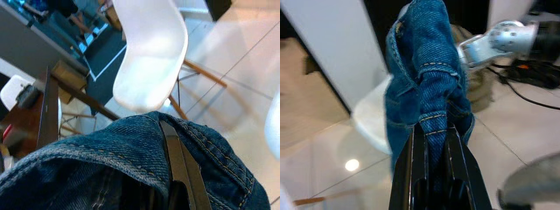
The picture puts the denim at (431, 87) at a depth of 8.6 centimetres.
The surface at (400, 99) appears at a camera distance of 14.1 centimetres.
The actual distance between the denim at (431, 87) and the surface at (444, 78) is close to 0.9 centimetres.
